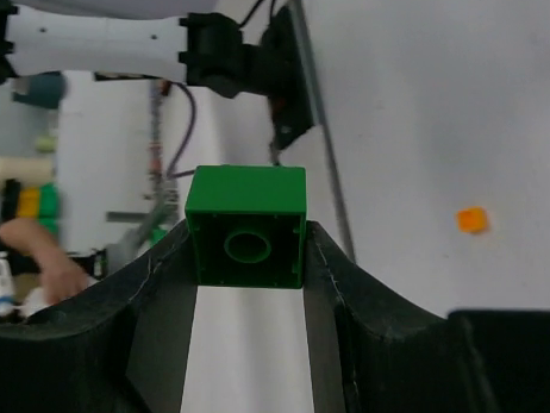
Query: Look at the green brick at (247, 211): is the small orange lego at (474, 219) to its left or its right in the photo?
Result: right
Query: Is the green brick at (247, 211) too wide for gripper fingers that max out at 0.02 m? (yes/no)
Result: yes
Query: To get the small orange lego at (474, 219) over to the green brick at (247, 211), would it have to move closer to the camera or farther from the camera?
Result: closer
